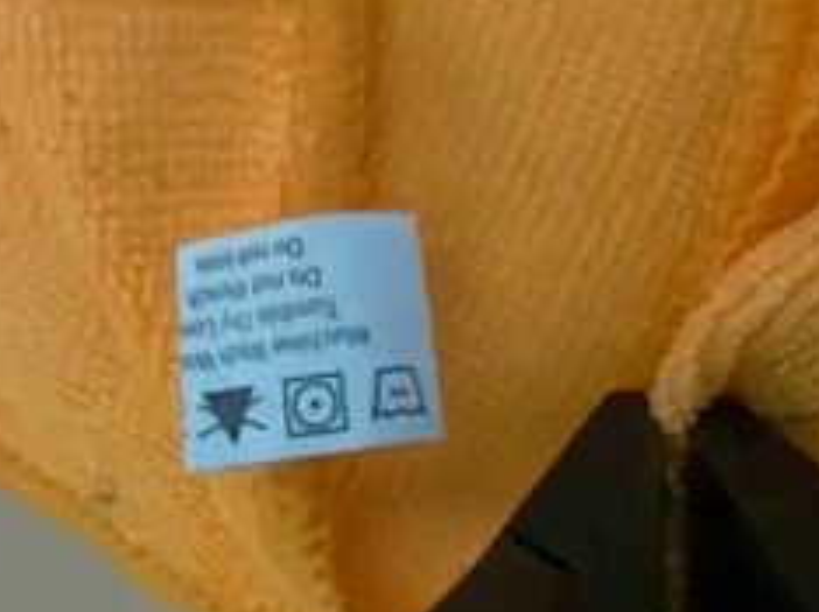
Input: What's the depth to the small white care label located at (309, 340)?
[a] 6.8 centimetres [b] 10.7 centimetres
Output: b
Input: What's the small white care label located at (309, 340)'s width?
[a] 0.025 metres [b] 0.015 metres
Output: a
